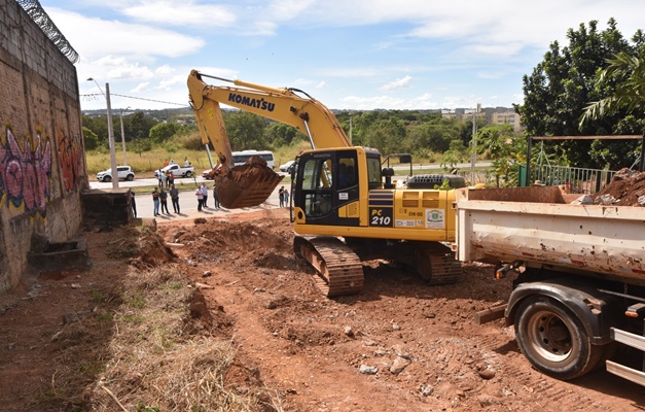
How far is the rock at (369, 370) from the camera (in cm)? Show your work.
Endpoints: (359, 368), (377, 371)
Real span ~ 22.4 cm
Span in pixels = sqrt((377 - 359)**2 + (371 - 368)**2) = 18 px
Focal length ~ 480 px
Distance from the camera = focal length * real span / span in pixels = 480 * 22.4 / 18 = 597.3 cm
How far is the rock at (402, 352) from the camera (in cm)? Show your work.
Endpoints: (391, 346), (412, 358)
Real span ~ 30.2 cm
Span in pixels = sqrt((412 - 391)**2 + (358 - 346)**2) = 24 px
Distance from the camera = focal length * real span / span in pixels = 480 * 30.2 / 24 = 604.0 cm
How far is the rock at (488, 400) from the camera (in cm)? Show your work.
Endpoints: (477, 401), (498, 398)
Real span ~ 21.5 cm
Span in pixels = sqrt((498 - 477)**2 + (401 - 398)**2) = 21 px
Distance from the camera = focal length * real span / span in pixels = 480 * 21.5 / 21 = 491.4 cm
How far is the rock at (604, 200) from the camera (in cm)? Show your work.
Endpoints: (594, 199), (617, 200)
Real span ~ 29.3 cm
Span in pixels = sqrt((617 - 594)**2 + (200 - 199)**2) = 23 px
Distance from the camera = focal length * real span / span in pixels = 480 * 29.3 / 23 = 611.5 cm
